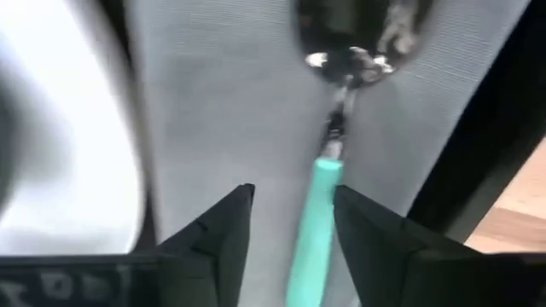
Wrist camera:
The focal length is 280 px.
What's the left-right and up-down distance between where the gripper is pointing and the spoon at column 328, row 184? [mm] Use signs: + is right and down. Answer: [12, -4]
